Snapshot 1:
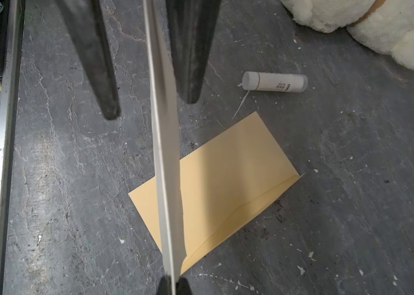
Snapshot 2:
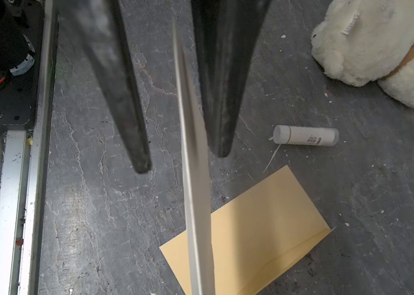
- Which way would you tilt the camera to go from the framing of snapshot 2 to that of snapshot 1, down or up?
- down
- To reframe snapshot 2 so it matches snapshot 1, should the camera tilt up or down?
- down
